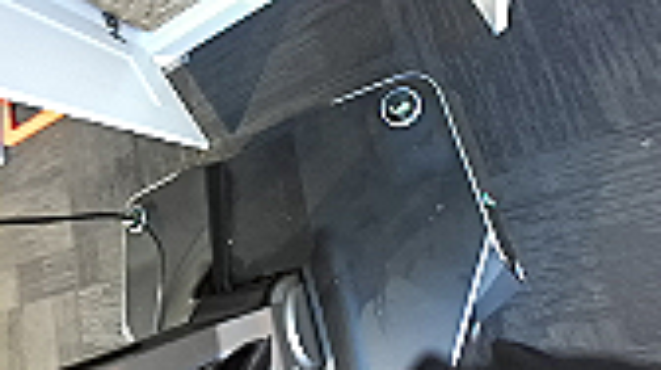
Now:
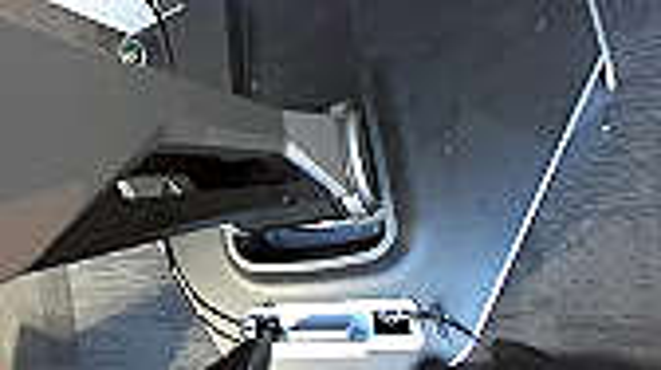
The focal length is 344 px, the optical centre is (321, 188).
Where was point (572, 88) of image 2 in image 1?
[469, 260]
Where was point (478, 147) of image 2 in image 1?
[402, 309]
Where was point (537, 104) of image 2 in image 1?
[444, 273]
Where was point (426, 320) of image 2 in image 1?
out of view
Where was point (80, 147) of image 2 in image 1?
out of view
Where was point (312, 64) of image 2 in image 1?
[275, 225]
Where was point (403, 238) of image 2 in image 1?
out of view
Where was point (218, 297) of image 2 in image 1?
out of view
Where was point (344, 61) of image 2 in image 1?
[299, 223]
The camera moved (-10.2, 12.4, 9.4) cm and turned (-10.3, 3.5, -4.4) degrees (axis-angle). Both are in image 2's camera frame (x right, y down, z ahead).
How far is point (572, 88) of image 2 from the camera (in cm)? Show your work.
In image 1: (469, 260)
Lens distortion: small
Without the rotation = (469, 260) rotated by (10.3, -3.5, 4.4) degrees = (438, 206)
Shift in x = 438 - 572 = -134 px
Pixels from centre = 438 - 321 = 117 px
Depth = (focal length * move right - pixels from centre * move ahead) / shift = (344 * (-10.2) - 117 * 9.4) / (-134) = (-3508.8 - 1099.8) / (-134) = -4608.6 / (-134) = 34.4 cm
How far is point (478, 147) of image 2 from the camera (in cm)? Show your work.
In image 1: (402, 309)
Lens distortion: small
Without the rotation = (402, 309) rotated by (10.3, -3.5, 4.4) degrees = (370, 247)
Shift in x = 370 - 478 = -108 px
Pixels from centre = 370 - 321 = 49 px
Depth = (focal length * move right - pixels from centre * move ahead) / shift = (344 * (-10.2) - 49 * 9.4) / (-108) = (-3508.8 - 460.6) / (-108) = -3969.4 / (-108) = 36.8 cm
